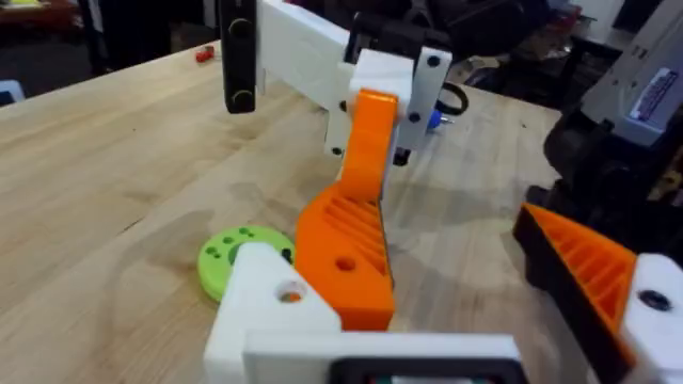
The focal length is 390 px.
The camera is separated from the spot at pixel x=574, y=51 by 64.7 inches.
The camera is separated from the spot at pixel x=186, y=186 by 17.9 inches.
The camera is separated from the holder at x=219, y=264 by 13.4 inches.
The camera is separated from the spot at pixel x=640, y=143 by 13.0 inches.
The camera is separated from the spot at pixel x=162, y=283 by 13.4 inches.
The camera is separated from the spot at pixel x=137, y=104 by 23.5 inches.
